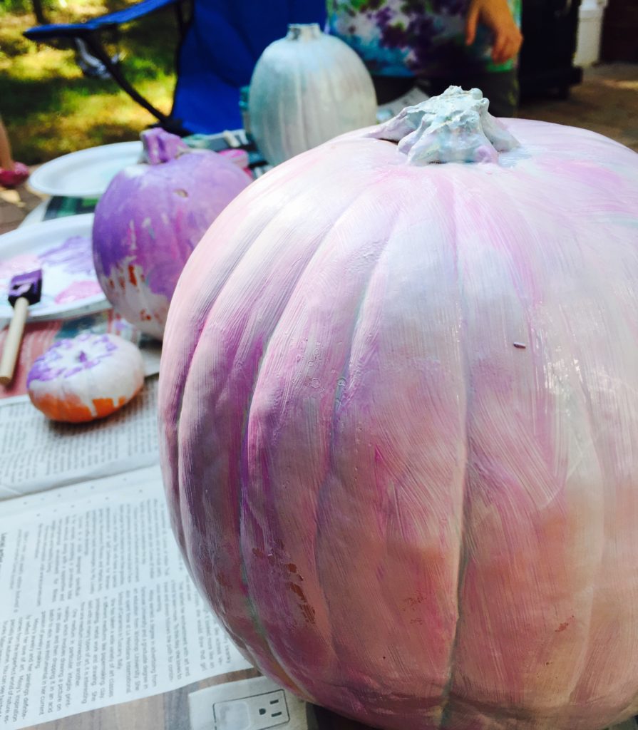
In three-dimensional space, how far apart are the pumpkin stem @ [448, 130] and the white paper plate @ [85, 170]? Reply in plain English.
I'd say 1.06 meters.
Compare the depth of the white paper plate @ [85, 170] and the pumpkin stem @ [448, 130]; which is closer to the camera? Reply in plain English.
The pumpkin stem, by the look of it.
